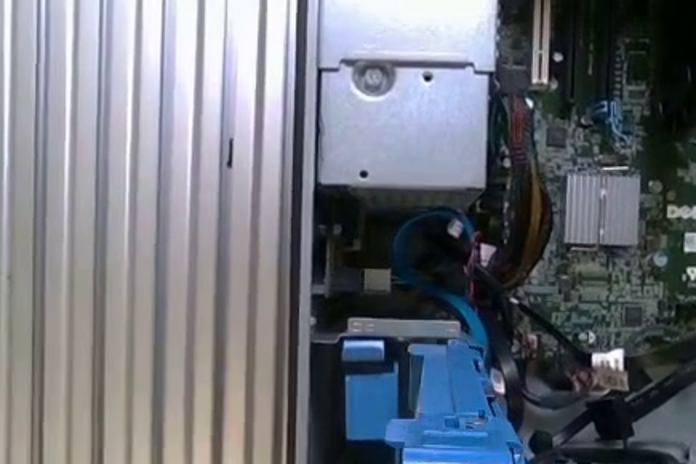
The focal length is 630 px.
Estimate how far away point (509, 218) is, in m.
0.317
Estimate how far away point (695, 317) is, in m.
0.381
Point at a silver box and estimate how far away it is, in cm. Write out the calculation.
Pixel: (407, 18)
Edge pixels: (318, 56), (493, 60)
Span in pixels = √((493 - 318)² + (60 - 56)²) = 175 px
Actual span ≈ 6.4 cm
Depth = focal length · actual span / span in pixels = 630 · 6.4 / 175 = 23.0 cm
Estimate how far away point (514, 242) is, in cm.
31.5
